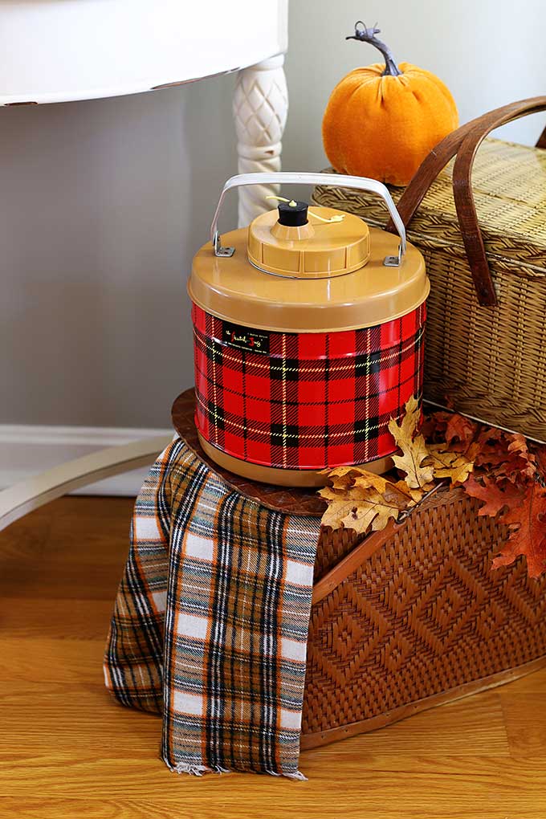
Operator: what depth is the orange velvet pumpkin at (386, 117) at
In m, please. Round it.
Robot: 1.5m.
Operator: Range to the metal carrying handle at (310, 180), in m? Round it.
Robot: 1.3m.
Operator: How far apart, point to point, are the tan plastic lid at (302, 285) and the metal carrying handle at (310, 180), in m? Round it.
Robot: 0.1m.
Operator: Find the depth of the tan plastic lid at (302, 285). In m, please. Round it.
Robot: 1.3m.
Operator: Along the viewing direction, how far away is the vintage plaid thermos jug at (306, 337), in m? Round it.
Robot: 1.3m.
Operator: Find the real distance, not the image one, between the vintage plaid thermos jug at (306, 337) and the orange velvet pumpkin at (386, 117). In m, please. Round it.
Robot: 0.3m.
